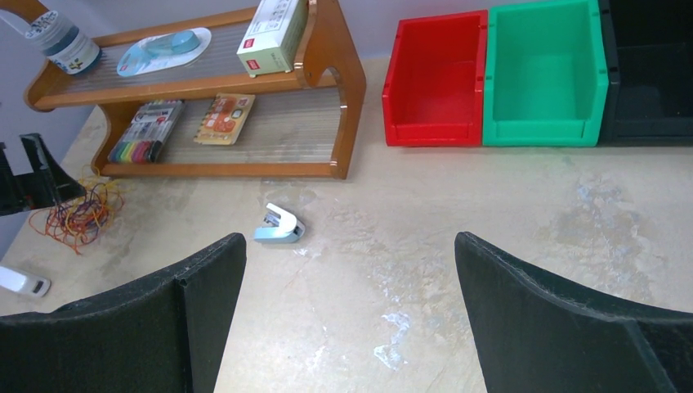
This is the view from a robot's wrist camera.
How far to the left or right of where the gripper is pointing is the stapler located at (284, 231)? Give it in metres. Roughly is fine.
left 0.09
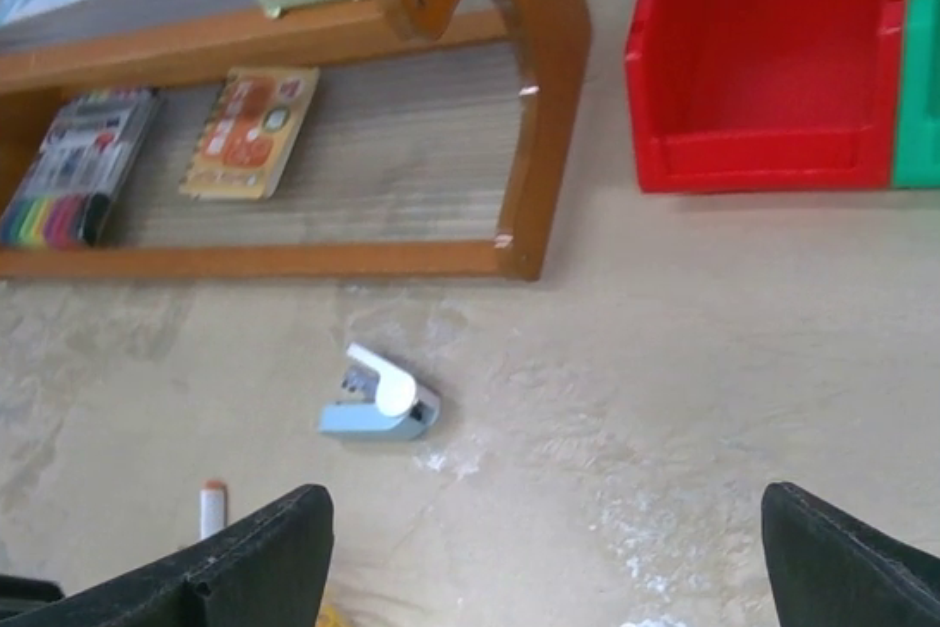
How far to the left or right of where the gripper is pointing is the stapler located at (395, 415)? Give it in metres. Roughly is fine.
left 0.08
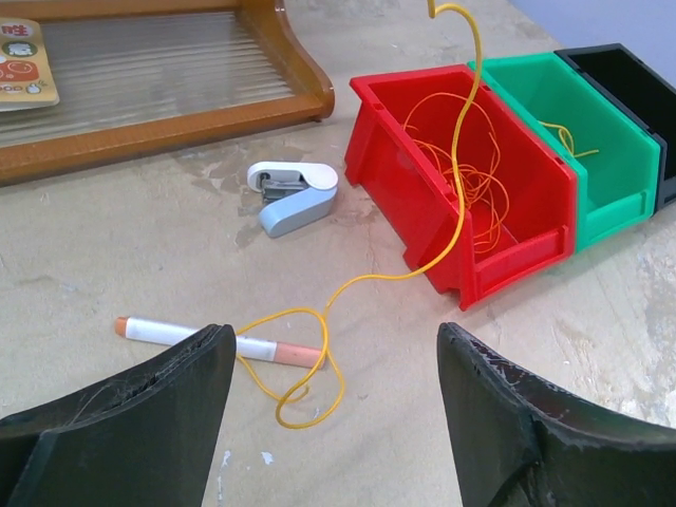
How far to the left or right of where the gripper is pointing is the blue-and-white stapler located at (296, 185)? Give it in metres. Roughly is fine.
left 0.04
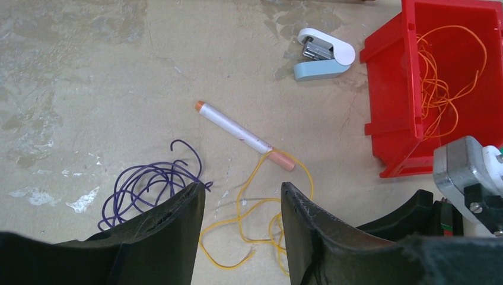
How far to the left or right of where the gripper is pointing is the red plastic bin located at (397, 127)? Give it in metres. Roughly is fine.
right 0.15
